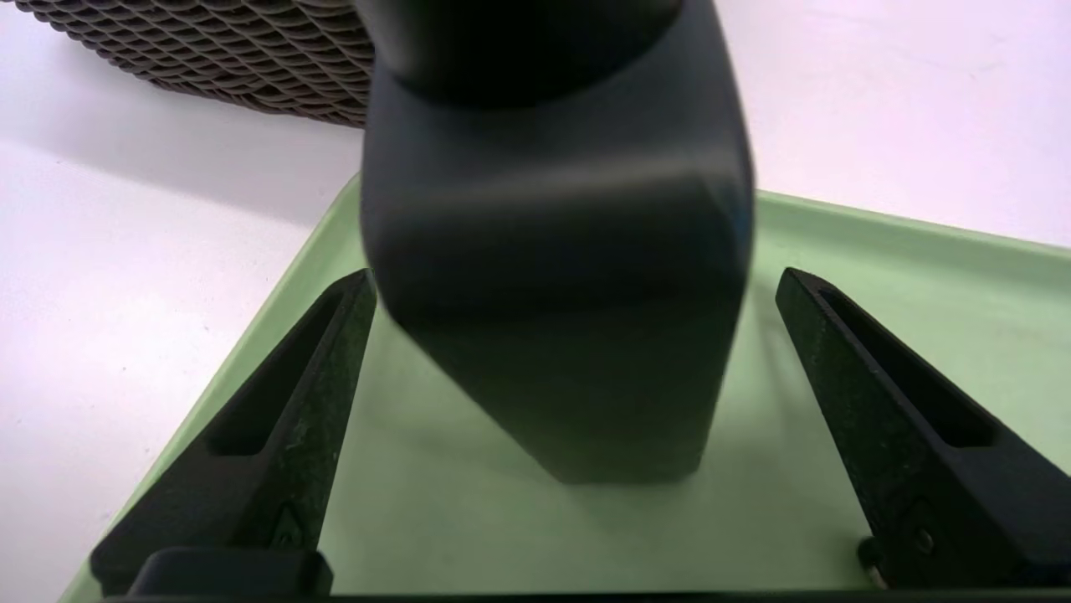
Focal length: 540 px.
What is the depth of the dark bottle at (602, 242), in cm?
4.7
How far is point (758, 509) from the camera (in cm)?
12.2
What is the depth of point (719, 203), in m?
0.043
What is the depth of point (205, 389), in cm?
17.1
